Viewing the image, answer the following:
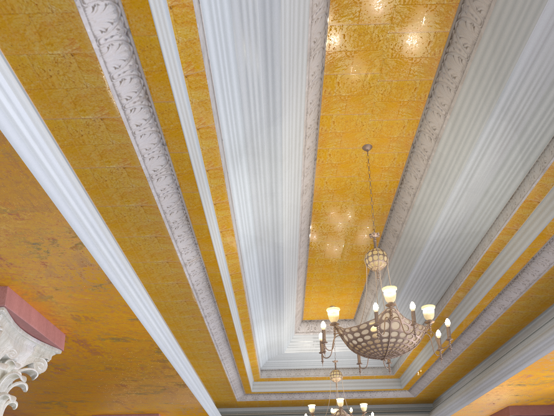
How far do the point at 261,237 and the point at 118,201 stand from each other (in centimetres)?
202

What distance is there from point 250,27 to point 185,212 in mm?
1386

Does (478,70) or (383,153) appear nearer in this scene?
(478,70)

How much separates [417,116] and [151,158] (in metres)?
2.50

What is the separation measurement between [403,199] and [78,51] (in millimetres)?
3852

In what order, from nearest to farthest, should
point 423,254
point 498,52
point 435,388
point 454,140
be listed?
point 498,52 → point 454,140 → point 423,254 → point 435,388

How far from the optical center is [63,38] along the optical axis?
281cm

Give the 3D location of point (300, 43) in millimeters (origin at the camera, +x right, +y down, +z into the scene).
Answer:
(157, -1053, 3964)

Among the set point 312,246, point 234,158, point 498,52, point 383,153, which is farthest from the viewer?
point 312,246

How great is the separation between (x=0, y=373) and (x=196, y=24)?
112 inches

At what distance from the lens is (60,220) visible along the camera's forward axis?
3.08 m

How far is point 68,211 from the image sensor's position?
305 cm

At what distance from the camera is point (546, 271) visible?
5037 mm

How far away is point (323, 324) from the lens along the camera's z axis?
13.9 ft

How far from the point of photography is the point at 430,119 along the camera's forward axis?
4.90 meters

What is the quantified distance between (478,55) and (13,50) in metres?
2.99

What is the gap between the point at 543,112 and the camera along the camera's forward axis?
4.14 meters

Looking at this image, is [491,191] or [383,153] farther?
[383,153]

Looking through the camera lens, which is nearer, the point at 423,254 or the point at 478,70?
the point at 478,70

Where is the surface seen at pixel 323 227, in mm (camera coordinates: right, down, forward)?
(555, 235, 6531)

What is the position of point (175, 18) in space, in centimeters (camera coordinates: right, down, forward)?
(-52, -94, 309)

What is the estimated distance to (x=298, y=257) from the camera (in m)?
6.72

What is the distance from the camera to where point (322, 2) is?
3976 millimetres
